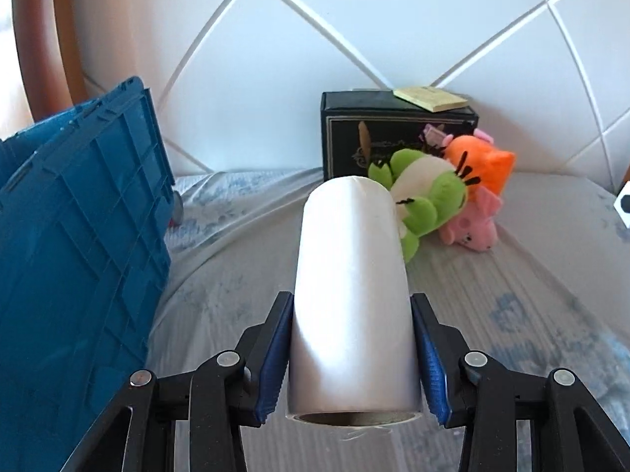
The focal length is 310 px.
* **the white roll at x=354, y=299 measured width:** 42 millimeters
* **depth of the white roll at x=354, y=299:** 100 millimeters
* **estimated depth of the white quilted headboard at x=359, y=5:** 471 millimeters
